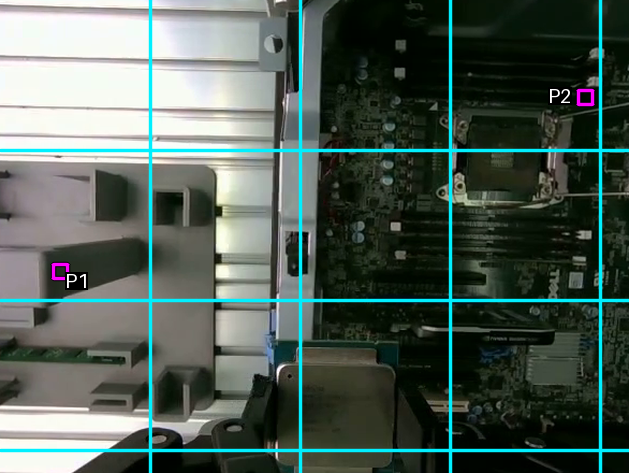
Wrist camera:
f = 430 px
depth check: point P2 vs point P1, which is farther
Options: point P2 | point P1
point P2
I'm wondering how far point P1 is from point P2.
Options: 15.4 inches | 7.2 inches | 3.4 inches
15.4 inches
